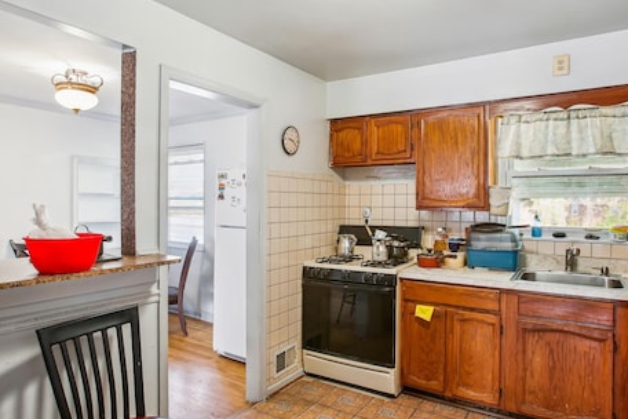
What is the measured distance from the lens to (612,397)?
2318mm

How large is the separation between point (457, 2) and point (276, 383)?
2.73 metres

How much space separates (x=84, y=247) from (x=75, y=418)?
78 centimetres

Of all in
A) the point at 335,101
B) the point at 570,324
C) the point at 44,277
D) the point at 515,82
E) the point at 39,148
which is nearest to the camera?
the point at 44,277

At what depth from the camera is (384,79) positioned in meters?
3.35

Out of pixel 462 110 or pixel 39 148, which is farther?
pixel 39 148

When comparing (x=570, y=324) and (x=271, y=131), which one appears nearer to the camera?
(x=570, y=324)

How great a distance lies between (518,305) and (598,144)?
118 cm

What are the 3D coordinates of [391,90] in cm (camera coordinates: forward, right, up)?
(332, 64, 99)

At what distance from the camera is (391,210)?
3.60m

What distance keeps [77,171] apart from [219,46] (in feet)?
10.3

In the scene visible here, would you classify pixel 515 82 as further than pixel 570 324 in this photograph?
Yes

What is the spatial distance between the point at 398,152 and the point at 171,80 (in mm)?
1861

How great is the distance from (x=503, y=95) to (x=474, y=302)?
1.46 m

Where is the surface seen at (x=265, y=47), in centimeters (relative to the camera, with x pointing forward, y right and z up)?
(277, -34, 113)

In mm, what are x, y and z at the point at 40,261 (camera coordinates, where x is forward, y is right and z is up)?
(1487, -1009, -188)

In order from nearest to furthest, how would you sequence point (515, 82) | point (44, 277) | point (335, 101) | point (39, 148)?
1. point (44, 277)
2. point (515, 82)
3. point (335, 101)
4. point (39, 148)

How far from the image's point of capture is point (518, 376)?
8.41 ft

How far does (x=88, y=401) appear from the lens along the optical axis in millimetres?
1528

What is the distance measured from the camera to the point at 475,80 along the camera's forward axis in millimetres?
2978

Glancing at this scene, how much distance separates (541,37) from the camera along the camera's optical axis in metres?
2.62

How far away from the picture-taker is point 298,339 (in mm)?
3264

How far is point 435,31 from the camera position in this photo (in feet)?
8.21
